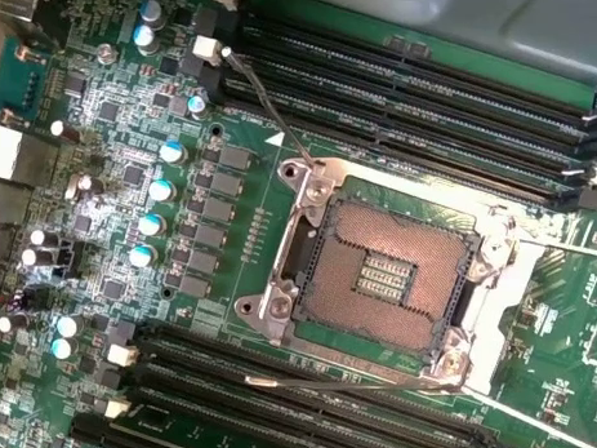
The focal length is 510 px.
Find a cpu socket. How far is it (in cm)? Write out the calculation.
Location: (415, 288)
Edge pixels: (283, 238), (504, 308)
Span in the image = √((504 - 283)² + (308 - 238)²) = 232 px
Physical span ≈ 8.7 cm
Distance = focal length · physical span / span in the image = 510 · 8.7 / 232 = 19.1 cm
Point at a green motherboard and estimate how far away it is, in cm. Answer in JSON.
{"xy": [584, 329], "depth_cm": 19.6}
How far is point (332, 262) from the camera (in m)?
0.198
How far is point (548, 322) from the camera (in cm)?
19.6
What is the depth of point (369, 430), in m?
0.202
